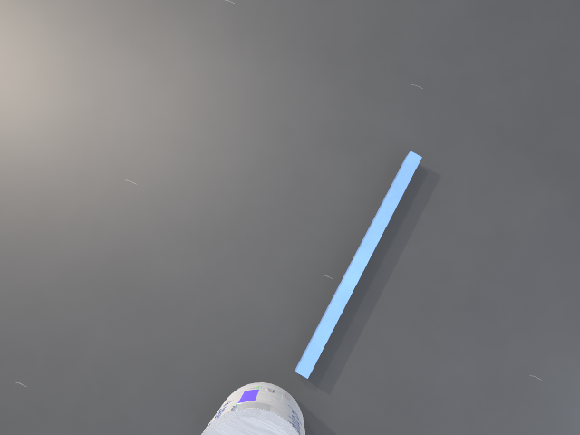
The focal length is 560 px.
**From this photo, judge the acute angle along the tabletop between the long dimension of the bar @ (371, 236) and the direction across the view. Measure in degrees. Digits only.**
62

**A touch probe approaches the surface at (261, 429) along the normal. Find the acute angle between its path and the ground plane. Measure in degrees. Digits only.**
90

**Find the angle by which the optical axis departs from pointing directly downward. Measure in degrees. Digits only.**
9

